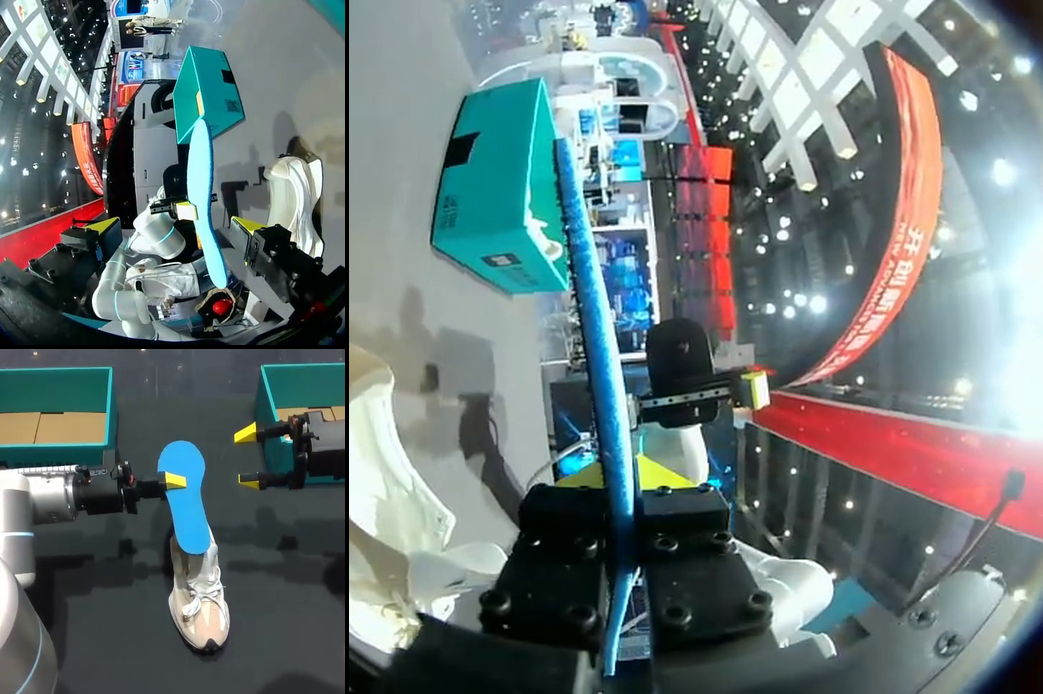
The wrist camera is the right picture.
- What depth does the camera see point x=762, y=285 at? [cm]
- 737.7 centimeters
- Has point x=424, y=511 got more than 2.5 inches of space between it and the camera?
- Yep
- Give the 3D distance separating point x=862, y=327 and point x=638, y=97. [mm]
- 6007 millimeters
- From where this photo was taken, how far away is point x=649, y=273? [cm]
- 696.6 centimeters
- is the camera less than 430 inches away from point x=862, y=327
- Yep
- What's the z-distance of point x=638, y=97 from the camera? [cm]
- 466.0 centimeters
